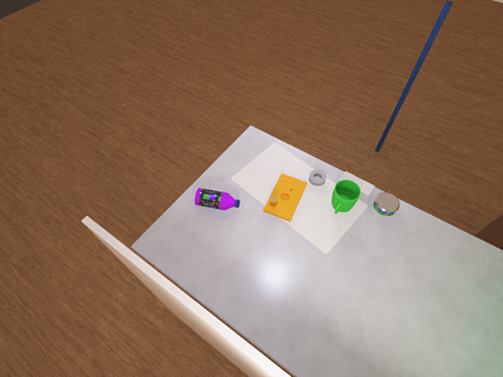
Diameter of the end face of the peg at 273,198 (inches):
1
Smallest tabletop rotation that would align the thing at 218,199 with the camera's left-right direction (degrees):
12
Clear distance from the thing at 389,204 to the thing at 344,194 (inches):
3
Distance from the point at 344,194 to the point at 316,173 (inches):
5
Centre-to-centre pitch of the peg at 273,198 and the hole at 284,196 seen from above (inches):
2
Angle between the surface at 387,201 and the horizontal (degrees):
0
